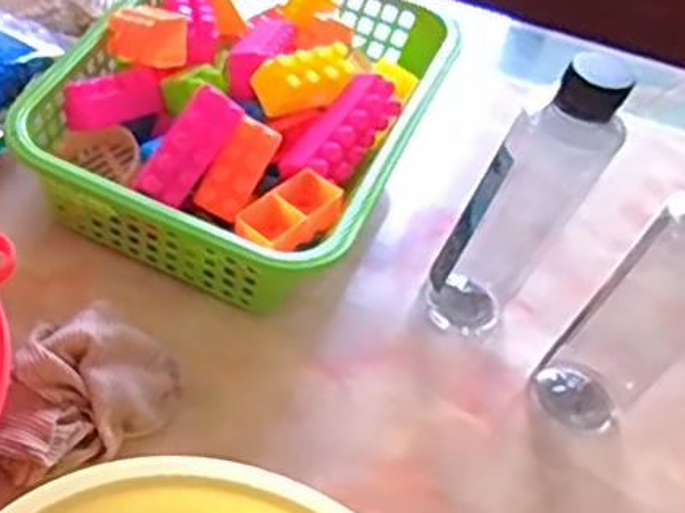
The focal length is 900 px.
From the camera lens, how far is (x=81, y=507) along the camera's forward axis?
401 millimetres

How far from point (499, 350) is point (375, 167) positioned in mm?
142

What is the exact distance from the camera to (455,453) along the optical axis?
551 mm

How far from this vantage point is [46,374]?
468 mm

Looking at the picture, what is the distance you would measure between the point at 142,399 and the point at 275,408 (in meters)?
0.09

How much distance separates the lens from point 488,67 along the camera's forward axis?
2.628 feet

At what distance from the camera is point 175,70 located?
0.60 meters

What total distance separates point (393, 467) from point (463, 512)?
44mm

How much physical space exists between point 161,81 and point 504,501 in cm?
33.3

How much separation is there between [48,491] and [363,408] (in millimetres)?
219

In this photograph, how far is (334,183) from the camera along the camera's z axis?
59.6 centimetres

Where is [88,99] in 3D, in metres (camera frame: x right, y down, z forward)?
(-0.161, -0.101, 0.572)

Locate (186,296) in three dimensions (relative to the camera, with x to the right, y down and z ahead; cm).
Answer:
(-10.0, 2.4, 58.2)

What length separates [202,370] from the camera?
54.0 centimetres

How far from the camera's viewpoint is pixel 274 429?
1.733 ft

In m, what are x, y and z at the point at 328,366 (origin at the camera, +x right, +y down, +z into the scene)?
(-0.011, 0.068, 0.574)

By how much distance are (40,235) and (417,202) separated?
0.33 meters

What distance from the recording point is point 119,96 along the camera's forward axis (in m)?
0.58
